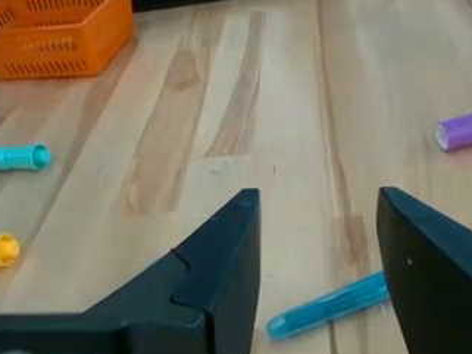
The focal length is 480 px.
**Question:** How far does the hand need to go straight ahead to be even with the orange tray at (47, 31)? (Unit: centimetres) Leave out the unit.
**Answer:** 33.2

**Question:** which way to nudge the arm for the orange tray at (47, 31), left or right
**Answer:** left

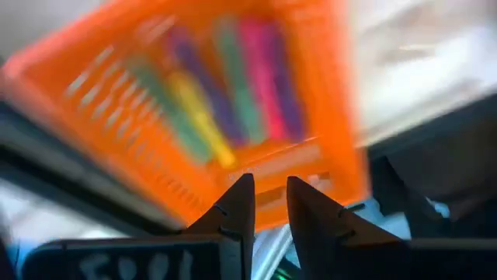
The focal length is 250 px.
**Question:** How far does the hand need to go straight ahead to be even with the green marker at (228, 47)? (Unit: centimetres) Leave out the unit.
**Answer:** 5.0

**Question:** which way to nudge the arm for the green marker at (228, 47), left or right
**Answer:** left

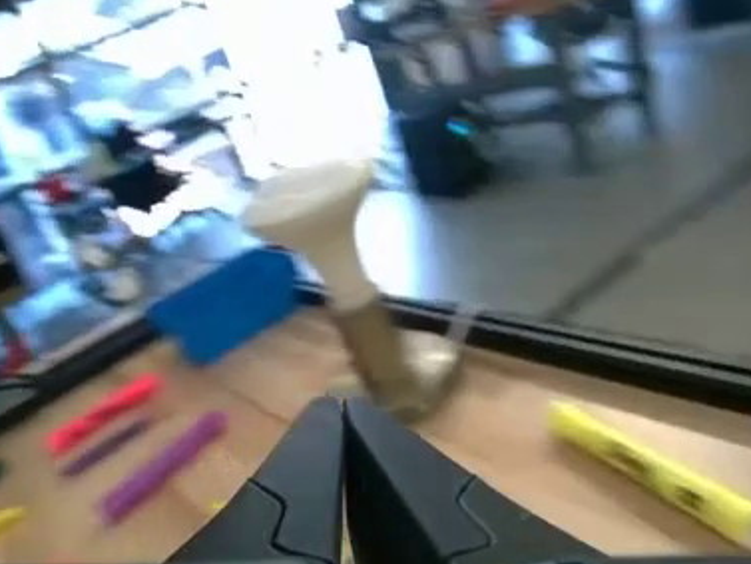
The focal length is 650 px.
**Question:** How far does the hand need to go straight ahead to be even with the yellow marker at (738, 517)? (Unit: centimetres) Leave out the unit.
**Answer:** 11.9

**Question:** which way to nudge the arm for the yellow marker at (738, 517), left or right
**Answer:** right

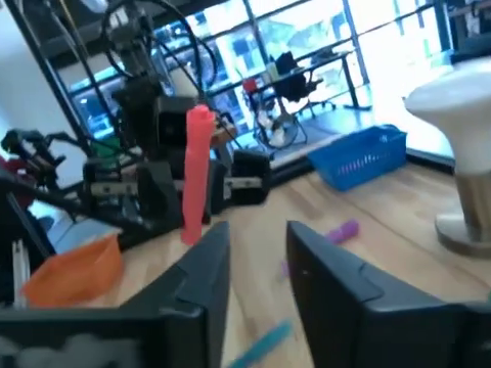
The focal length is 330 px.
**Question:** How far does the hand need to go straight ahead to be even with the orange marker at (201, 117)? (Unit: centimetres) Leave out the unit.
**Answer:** 8.0

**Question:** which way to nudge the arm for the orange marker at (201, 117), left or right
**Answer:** left

